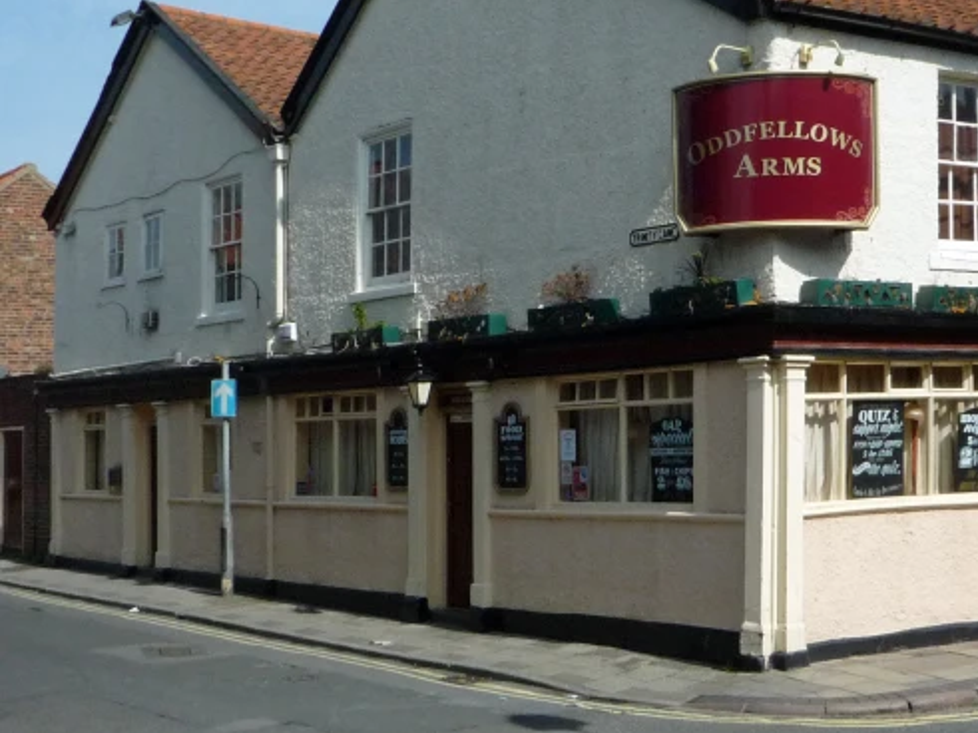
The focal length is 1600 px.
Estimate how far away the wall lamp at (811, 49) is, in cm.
1370.3
